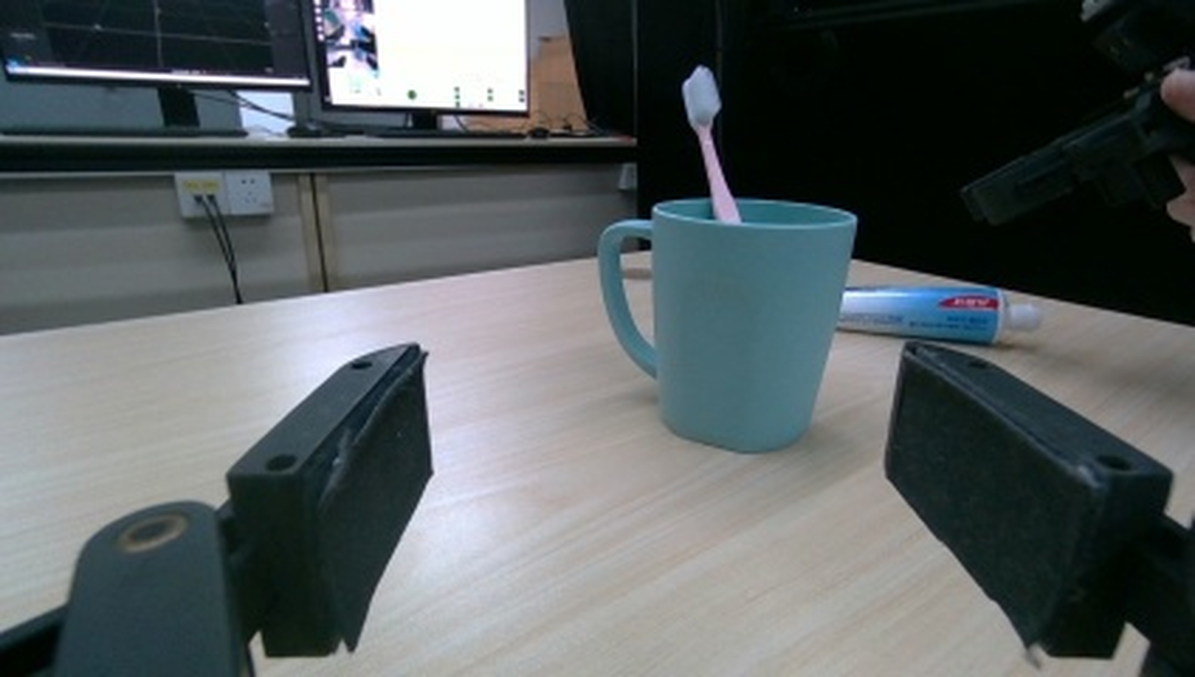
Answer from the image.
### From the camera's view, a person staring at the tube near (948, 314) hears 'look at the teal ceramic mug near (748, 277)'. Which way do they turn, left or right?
left

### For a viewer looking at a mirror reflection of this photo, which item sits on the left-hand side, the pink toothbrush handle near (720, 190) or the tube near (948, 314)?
the tube

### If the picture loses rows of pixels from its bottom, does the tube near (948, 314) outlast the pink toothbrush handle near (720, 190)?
no

